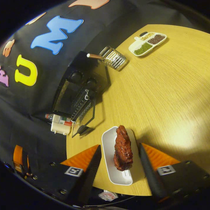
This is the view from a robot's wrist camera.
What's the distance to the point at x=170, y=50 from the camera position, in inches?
6.4
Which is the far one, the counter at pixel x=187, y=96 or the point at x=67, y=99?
point at x=67, y=99
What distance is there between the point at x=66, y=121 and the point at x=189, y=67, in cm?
64.5
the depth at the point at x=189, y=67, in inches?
4.5
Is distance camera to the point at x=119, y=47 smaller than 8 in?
No.
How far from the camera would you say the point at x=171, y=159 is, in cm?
6.7
